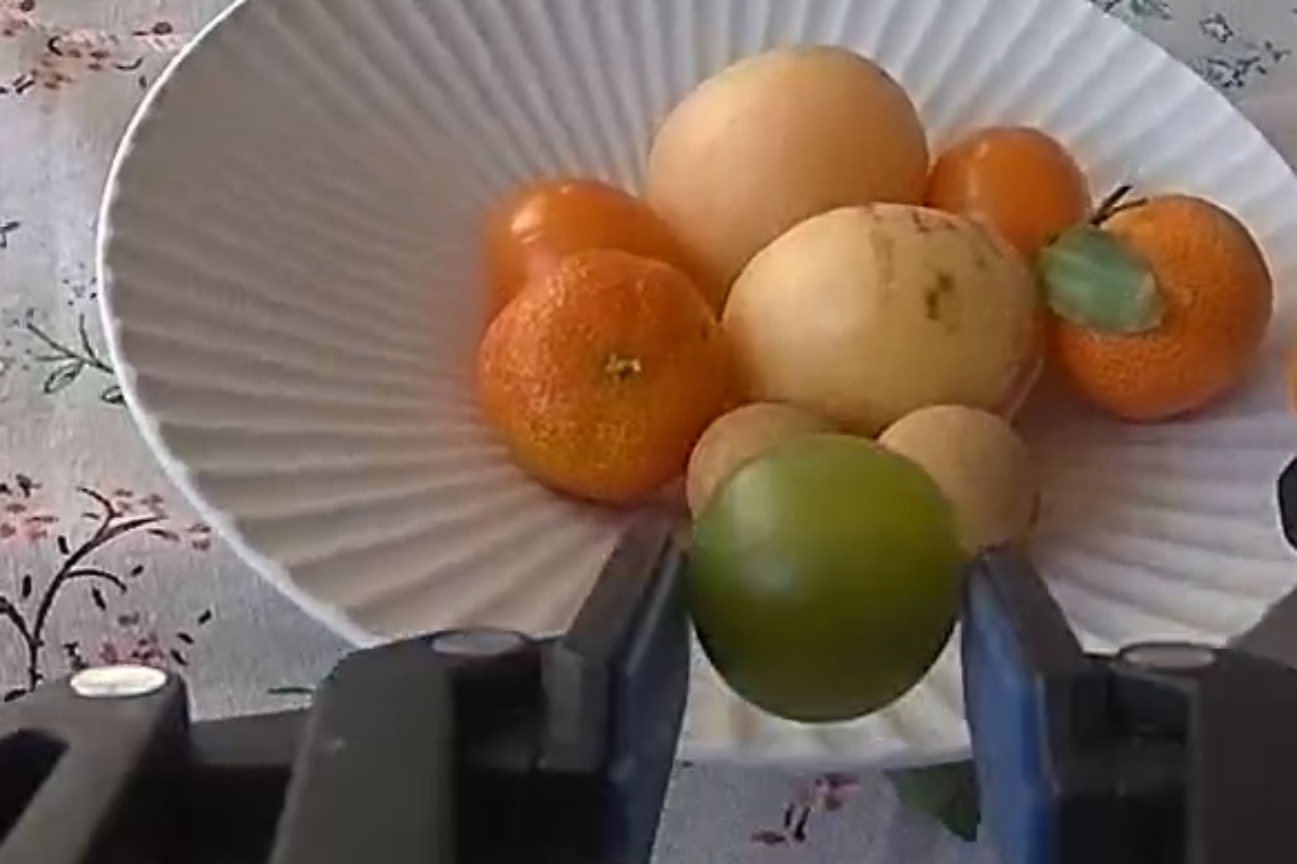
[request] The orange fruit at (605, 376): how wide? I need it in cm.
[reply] approximately 3.8 cm
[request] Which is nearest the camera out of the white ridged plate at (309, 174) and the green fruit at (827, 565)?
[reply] the green fruit
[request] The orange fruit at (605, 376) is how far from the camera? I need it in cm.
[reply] approximately 24.0 cm
